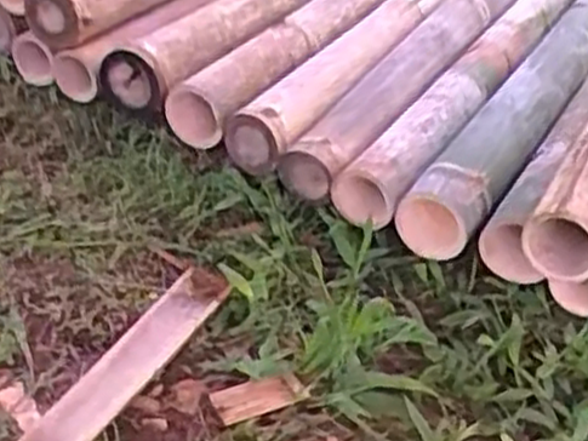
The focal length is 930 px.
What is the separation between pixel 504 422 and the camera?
34.81 inches

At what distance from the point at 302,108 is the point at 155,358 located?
37.9 centimetres

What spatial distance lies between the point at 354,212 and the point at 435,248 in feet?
0.32

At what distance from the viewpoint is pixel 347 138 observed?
1.09m

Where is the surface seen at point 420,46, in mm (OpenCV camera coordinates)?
(176, -242, 1285)

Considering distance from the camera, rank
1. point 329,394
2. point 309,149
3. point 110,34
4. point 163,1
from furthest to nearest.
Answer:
1. point 163,1
2. point 110,34
3. point 309,149
4. point 329,394

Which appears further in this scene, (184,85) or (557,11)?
(557,11)

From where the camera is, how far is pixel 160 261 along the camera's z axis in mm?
1061

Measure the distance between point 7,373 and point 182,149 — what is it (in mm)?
396

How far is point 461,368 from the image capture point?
0.94 metres

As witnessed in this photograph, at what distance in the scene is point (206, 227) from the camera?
1.07 metres

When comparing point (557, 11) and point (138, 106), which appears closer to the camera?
point (138, 106)

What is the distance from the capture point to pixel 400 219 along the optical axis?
1011mm

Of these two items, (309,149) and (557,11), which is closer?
(309,149)

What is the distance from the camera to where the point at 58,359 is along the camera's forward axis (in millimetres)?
929

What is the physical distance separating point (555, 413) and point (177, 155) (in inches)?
21.87

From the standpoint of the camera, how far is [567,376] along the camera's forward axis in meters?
0.93

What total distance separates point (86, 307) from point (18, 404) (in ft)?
0.46

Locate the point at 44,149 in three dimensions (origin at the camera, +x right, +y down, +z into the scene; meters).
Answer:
(-0.325, -0.093, 1.223)

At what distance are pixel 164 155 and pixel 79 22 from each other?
0.20 meters

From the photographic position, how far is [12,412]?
0.85 meters

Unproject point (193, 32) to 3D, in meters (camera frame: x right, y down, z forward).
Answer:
(-0.134, -0.251, 1.234)

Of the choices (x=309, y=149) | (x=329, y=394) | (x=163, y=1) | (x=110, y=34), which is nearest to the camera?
(x=329, y=394)
